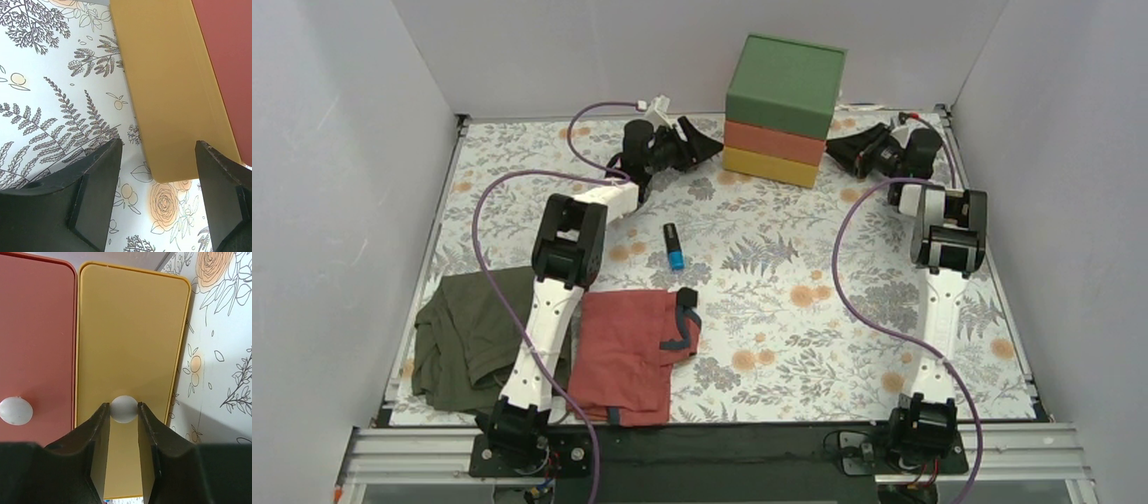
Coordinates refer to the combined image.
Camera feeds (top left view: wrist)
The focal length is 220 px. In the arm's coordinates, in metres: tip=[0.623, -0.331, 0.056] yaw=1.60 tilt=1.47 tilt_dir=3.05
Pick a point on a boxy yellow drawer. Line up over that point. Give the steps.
Boxy yellow drawer: at (164, 92)
Going straight down, the gripper lands at: (123, 155)
Offset right in the picture ≈ 0.000 m
Offset up in the picture ≈ 0.040 m
Picture right, in the arm's axes = (cos(yaw), sin(yaw)) = (cos(1.60), sin(1.60)) = (-0.029, 1.000)
Picture up, in the arm's axes = (-sin(yaw), cos(yaw)) = (-1.000, -0.029)
Move = offset right · picture right + offset up · picture up = 0.000 · (-0.029, 1.000) + 0.040 · (-1.000, -0.029) = (-0.040, -0.001) m
New position = tip + move = (0.623, -0.331) + (-0.040, -0.001) = (0.583, -0.332) m
Distance to move = √((-0.040)² + (-0.001)²) = 0.040 m
Already lined up (within 0.02 m)? 0.040 ≥ 0.02, so no
